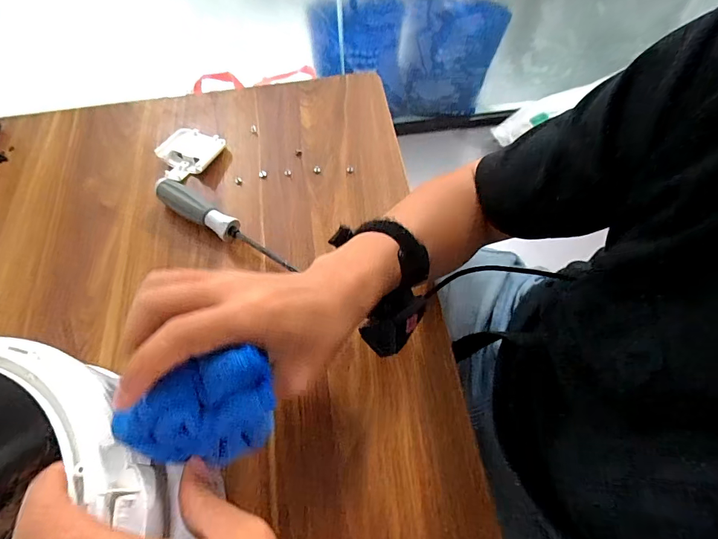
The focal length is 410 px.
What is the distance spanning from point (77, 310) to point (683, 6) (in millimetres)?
1796

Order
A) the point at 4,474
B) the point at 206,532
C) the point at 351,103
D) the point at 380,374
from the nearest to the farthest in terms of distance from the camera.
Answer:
the point at 206,532
the point at 4,474
the point at 380,374
the point at 351,103

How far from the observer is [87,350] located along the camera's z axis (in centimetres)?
39.7

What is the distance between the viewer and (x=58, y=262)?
0.459 metres

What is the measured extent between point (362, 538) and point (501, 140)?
1551 mm

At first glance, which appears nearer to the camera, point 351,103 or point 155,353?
point 155,353

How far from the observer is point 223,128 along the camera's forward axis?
1.797ft

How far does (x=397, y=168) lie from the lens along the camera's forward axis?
0.517 metres

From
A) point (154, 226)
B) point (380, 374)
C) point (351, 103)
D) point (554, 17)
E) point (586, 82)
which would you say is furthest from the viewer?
point (586, 82)

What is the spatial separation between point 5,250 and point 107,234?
0.400 ft

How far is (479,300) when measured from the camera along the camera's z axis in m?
0.560

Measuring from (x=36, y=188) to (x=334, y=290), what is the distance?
1.576 ft

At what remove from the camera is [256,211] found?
18.69 inches

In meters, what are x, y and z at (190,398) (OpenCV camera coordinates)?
(-0.080, 0.061, 0.193)

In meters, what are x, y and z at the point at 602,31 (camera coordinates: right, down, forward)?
(0.767, -0.751, 1.326)

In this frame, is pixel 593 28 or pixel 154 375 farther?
pixel 593 28

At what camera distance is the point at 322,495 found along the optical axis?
0.336 metres

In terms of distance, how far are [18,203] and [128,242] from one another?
0.170 m

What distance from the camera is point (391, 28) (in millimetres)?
1213

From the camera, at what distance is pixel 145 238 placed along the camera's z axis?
46.4 cm

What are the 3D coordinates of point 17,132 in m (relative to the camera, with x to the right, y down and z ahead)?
(-0.475, -0.192, 0.551)

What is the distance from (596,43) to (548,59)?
0.475ft
